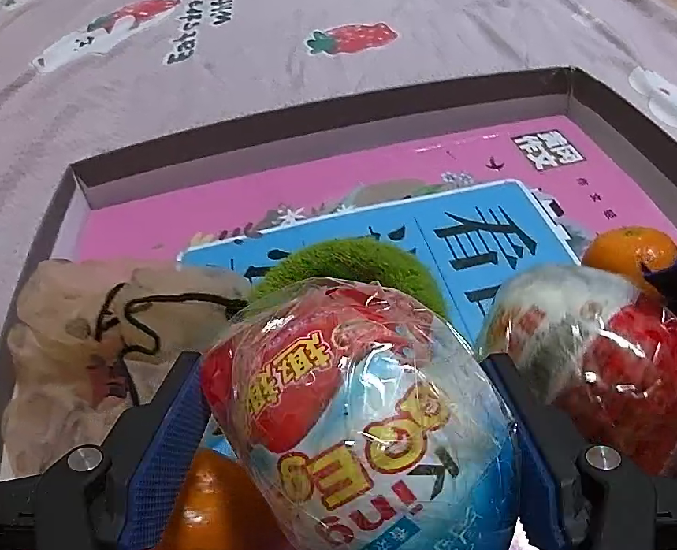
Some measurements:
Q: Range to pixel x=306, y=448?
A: 7.7 centimetres
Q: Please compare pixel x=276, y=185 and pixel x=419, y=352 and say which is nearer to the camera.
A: pixel x=419, y=352
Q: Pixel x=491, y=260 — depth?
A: 19.5 centimetres
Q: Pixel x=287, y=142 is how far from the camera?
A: 25.3 centimetres
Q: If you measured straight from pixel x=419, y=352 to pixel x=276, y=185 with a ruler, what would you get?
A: 17.6 centimetres
